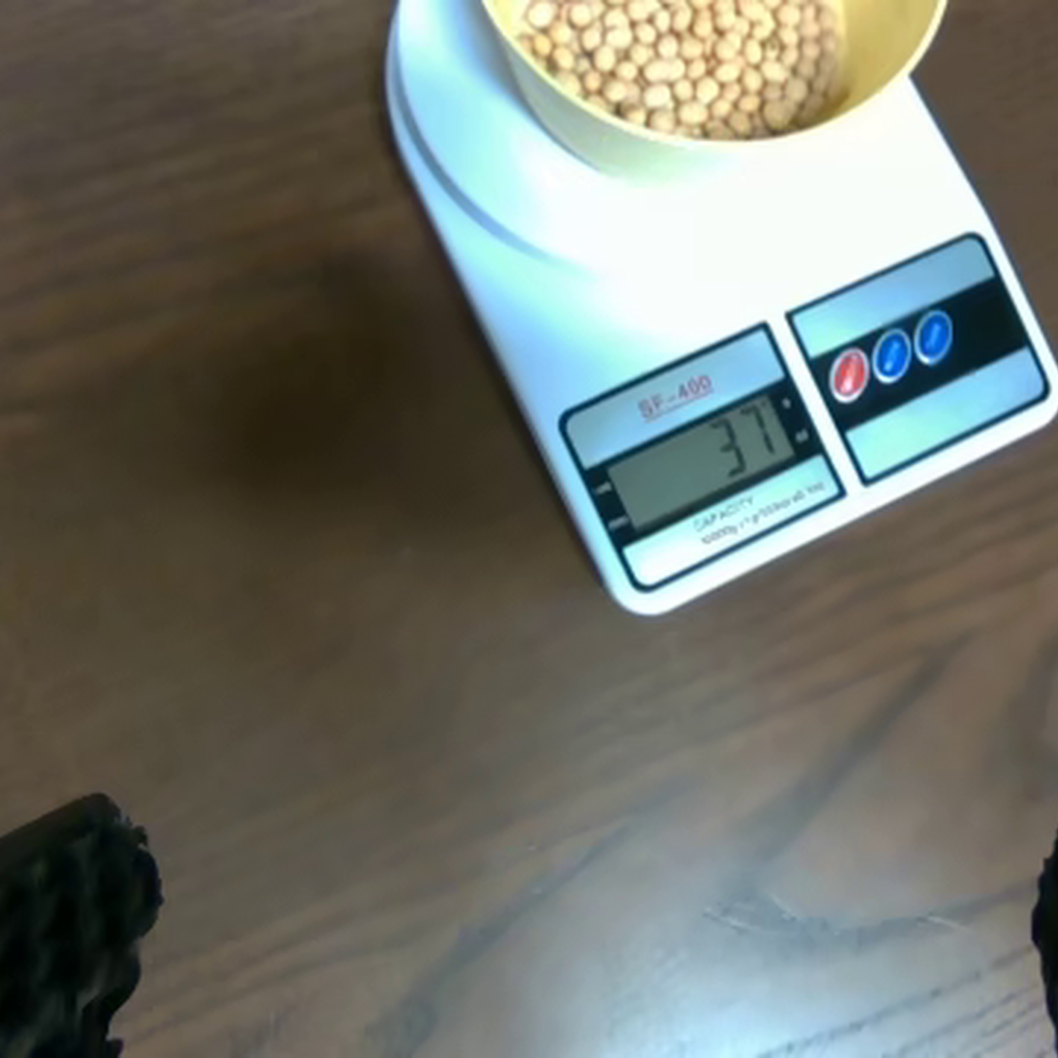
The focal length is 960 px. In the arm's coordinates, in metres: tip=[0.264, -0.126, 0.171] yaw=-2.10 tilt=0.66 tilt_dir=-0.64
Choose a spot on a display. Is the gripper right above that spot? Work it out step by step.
Display: pixel (709, 454)
Where the gripper would land: (549, 777)
Gap right in the image ≈ 0.043 m
Gap up in the image ≈ 0.090 m
Image right, in the arm's axes = (cos(yaw), sin(yaw)) = (cos(-2.10), sin(-2.10)) = (-0.505, -0.863)
Image up, in the arm's axes = (-sin(yaw), cos(yaw)) = (0.863, -0.505)
Move = gap right × image right + gap up × image up = 0.043 × (-0.505, -0.863) + 0.090 × (0.863, -0.505) = (0.056, -0.083) m
Goal = tip + move = (0.264, -0.126) + (0.056, -0.083) = (0.320, -0.209) m
Distance to move = √(0.056² + (-0.083)²) = 0.100 m
Lined up (within 0.02 m)? 0.100 ≥ 0.02, so no
